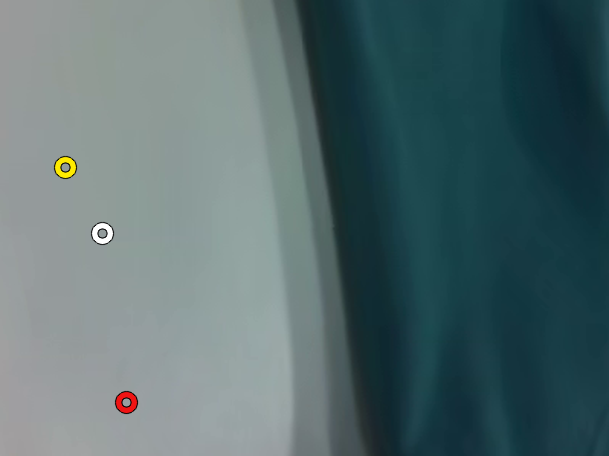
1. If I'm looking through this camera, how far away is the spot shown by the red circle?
~160mm
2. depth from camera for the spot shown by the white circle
~161mm
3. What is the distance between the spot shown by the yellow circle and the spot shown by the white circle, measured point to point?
~13mm
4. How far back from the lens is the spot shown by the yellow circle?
~158mm
